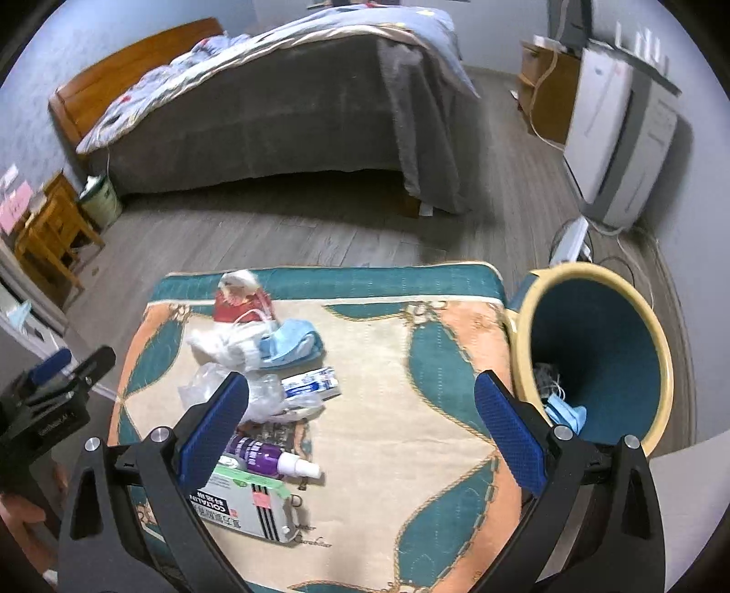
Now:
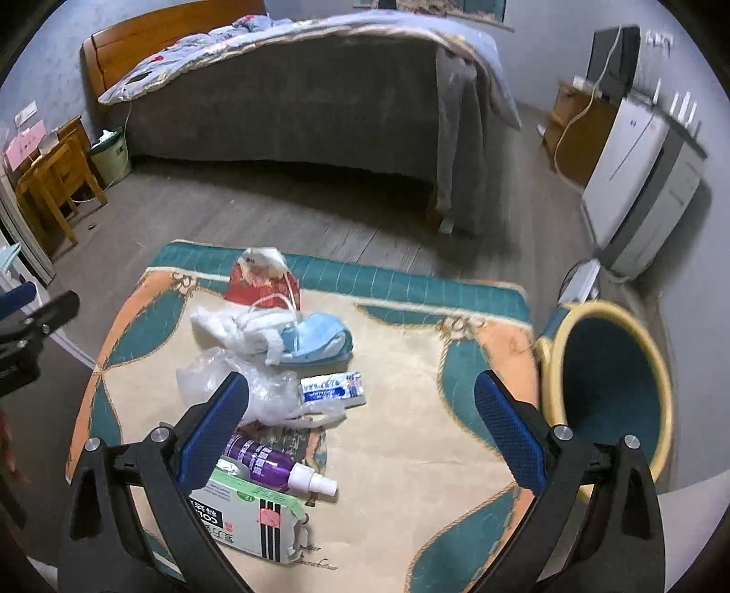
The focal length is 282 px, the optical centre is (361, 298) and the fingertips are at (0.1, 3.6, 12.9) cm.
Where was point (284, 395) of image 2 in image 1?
[267, 395]
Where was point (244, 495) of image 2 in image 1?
[239, 481]
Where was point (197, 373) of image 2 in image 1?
[195, 387]
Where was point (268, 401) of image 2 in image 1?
[254, 402]
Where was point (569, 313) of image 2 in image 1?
[538, 279]
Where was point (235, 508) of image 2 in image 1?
[235, 495]
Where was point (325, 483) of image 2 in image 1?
[309, 467]
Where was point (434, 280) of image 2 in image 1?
[394, 270]
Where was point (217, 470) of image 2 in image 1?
[220, 465]
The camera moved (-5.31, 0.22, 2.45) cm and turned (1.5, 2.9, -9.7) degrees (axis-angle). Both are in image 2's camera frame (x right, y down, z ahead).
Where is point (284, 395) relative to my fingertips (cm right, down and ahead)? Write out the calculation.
In image 1: (267, 395)
Lens distortion: too large to triangulate
Depth: about 21.4 cm
Right of the camera: about -6.2 cm
Down from the camera: about 7.9 cm
From the fingertips = (right, down, depth) - fingertips = (-6.2, 7.9, 21.4) - (0.1, 3.6, 12.9) = (-6.3, 4.3, 8.5) cm
Would closing now pinch that exact spot? no
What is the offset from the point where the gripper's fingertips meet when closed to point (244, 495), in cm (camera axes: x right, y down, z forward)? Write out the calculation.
In image 1: (239, 481)
Lens distortion: too large to triangulate
Depth: about 14.2 cm
Right of the camera: about -7.8 cm
Down from the camera: about 13.1 cm
From the fingertips = (right, down, depth) - fingertips = (-7.8, 13.1, 14.2) - (0.1, 3.6, 12.9) = (-7.9, 9.5, 1.3) cm
Would closing now pinch that exact spot? no
